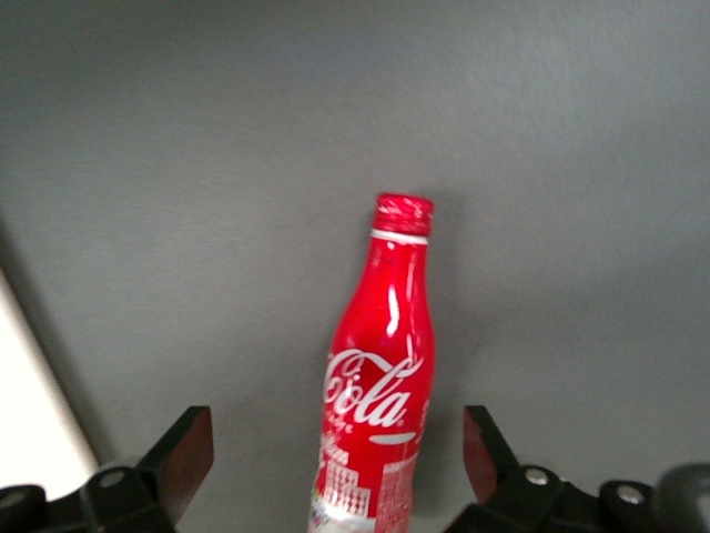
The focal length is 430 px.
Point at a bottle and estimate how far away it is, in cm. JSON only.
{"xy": [381, 358], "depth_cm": 18.3}
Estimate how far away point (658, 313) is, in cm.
22.3
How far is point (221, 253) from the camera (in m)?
0.239
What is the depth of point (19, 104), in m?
0.238
